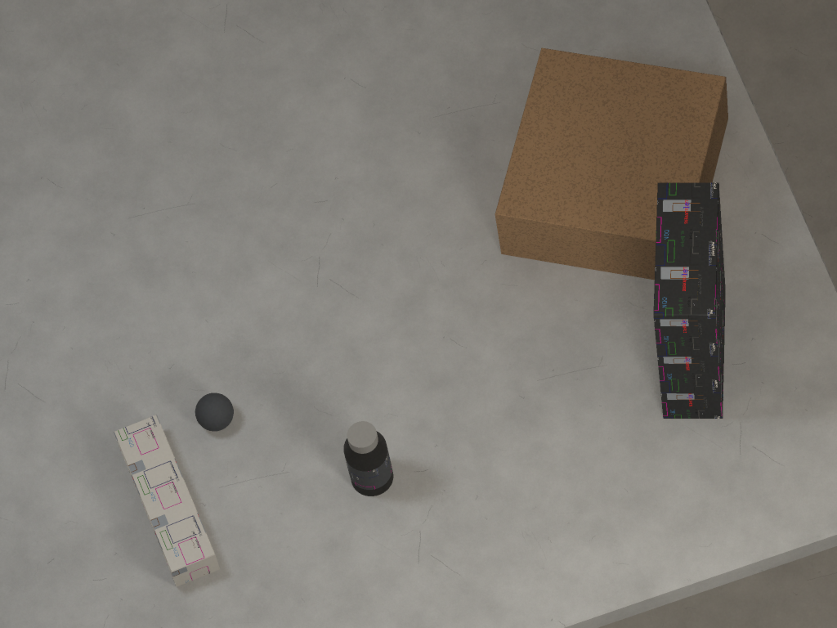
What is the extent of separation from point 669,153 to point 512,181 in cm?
16.5

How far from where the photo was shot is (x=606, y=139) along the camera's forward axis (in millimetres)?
4007

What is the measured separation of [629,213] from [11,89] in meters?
0.723

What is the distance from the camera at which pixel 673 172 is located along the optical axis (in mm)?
3980

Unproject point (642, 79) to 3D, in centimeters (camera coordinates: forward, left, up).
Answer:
(403.9, -23.5, 24.6)

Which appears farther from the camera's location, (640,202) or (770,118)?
(770,118)

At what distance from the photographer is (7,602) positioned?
12.813 feet

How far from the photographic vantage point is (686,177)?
156.50 inches

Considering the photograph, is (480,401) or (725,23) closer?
(480,401)

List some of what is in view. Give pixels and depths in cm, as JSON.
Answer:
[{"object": "box", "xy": [167, 500], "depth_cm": 390.4}]

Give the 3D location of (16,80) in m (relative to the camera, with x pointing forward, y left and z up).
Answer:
(4.219, 0.440, 0.256)

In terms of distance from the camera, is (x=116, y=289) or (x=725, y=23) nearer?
(x=116, y=289)

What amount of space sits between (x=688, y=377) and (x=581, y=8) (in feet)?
1.735

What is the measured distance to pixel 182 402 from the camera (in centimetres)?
399.9

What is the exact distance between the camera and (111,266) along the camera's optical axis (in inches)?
160.98

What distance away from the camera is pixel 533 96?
13.261 feet

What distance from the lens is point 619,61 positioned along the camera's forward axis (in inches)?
159.56

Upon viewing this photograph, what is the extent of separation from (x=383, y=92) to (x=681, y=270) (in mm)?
531
